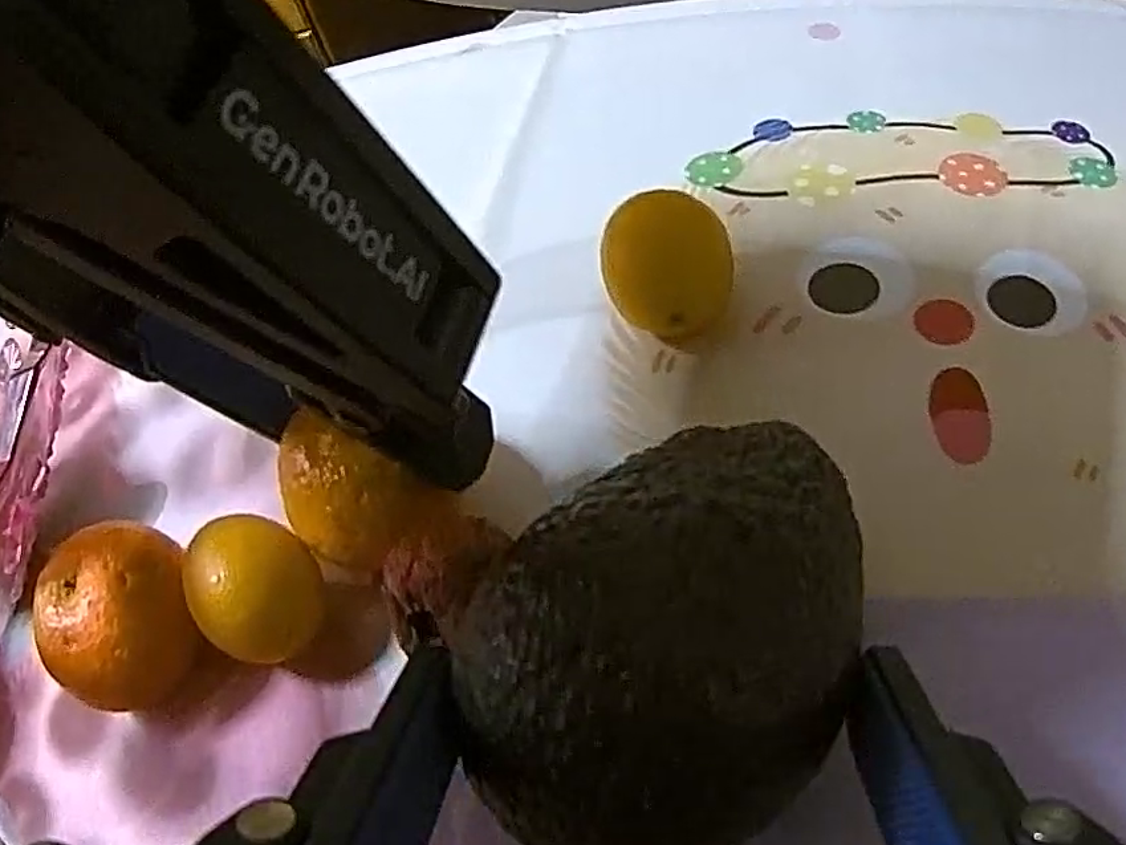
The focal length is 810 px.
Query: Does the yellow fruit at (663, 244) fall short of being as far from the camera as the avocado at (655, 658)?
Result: No
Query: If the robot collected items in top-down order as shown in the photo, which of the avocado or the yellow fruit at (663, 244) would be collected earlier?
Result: The yellow fruit
